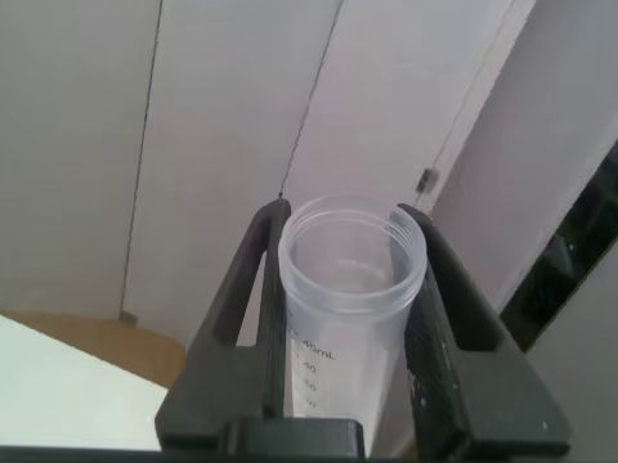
(1) Is the camera more than 3000 millimeters away from the surface at (x=192, y=190)?
A: No B: Yes
Solution: A
(2) The surface at (x=331, y=102) from the surface at (x=32, y=369), distance?
A: 1515 millimeters B: 3126 millimeters C: 734 millimeters
Solution: C
(3) How far is the surface at (x=331, y=102) from me, looking through this camera?
A: 907 millimeters B: 1938 millimeters
Solution: A
(4) How far into the scene is the surface at (x=354, y=151), counting from the camera?
A: 259 millimeters B: 1532 millimeters C: 847 millimeters D: 468 millimeters
Solution: C
(5) Depth-wise, the surface at (x=37, y=206) or the surface at (x=32, y=369): which comes first?
A: the surface at (x=32, y=369) B: the surface at (x=37, y=206)
Solution: A
(6) From the surface at (x=192, y=190), how far is the surface at (x=354, y=151)?
A: 151 millimeters B: 225 millimeters C: 500 millimeters D: 335 millimeters
Solution: C
(7) Tell me the distance between the surface at (x=53, y=183) and the surface at (x=75, y=95).
A: 253 millimeters B: 389 millimeters C: 165 millimeters
Solution: A
